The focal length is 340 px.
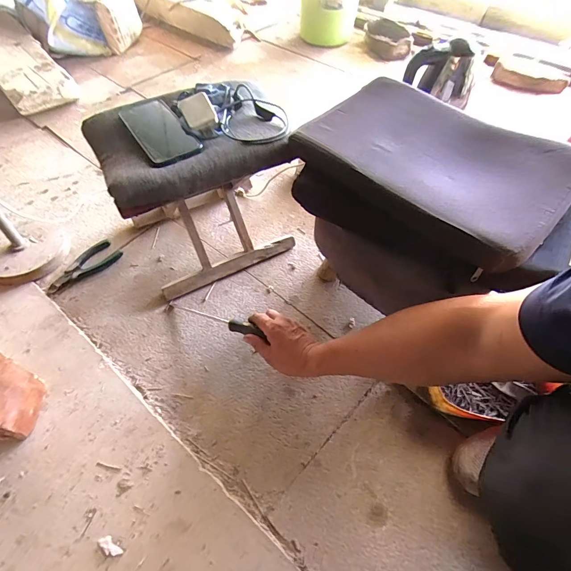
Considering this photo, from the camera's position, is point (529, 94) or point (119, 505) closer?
point (119, 505)

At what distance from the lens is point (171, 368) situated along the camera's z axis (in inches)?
23.88

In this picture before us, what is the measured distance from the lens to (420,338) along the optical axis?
0.384 metres

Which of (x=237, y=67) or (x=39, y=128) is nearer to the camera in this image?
(x=39, y=128)

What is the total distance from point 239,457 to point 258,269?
1.184 ft

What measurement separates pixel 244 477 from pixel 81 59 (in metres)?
1.487

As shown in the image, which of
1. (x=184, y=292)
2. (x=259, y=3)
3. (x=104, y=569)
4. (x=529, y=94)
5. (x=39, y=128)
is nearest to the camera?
(x=104, y=569)

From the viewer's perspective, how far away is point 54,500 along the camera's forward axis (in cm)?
48.1

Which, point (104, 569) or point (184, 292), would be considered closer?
point (104, 569)

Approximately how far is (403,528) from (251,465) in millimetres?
230

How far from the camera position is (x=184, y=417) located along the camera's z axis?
0.559 meters

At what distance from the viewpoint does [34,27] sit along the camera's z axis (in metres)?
1.236

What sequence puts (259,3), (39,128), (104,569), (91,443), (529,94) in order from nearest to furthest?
1. (104,569)
2. (91,443)
3. (39,128)
4. (529,94)
5. (259,3)

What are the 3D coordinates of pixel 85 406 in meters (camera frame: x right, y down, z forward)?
(-0.326, 0.197, 0.557)

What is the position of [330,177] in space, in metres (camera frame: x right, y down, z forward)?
(0.060, -0.144, 0.456)

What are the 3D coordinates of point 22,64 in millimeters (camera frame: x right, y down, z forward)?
(-812, -684, 1057)

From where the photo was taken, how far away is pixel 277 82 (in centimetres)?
130.7

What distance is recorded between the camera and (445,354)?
0.366 metres

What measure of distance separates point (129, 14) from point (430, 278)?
1.444 m

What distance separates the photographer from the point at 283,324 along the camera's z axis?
541 millimetres

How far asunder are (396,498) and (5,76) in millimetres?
1450

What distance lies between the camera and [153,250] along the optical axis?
75.3cm

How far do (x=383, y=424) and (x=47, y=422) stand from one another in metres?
0.538
